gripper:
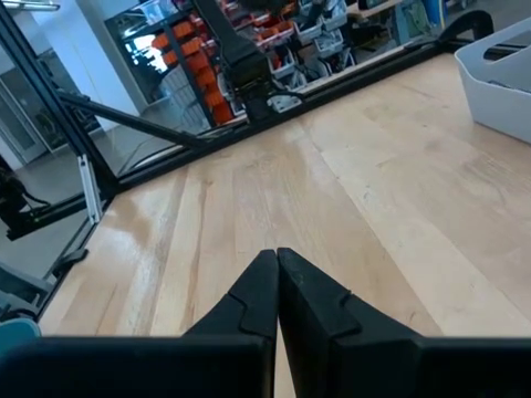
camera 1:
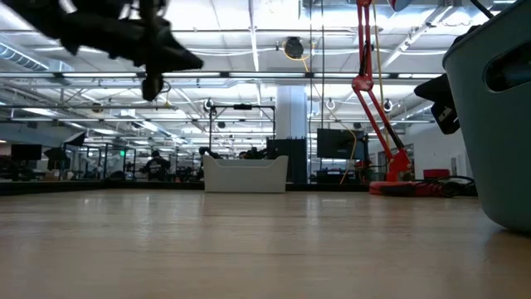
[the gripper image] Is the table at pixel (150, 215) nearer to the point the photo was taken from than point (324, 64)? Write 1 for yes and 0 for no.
1
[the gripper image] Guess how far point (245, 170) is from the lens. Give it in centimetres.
Its depth is about 59.6 cm.
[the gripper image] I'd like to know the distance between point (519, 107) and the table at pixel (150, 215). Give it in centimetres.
About 50.8 cm, straight-line.
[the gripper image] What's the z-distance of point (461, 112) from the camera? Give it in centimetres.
Somewhere near 47.6 cm.
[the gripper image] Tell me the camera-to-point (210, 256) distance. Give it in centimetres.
The depth is 41.6 cm.
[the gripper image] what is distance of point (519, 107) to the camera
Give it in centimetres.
Approximately 35.2 cm.
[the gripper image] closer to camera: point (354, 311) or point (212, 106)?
Point (354, 311), I think.
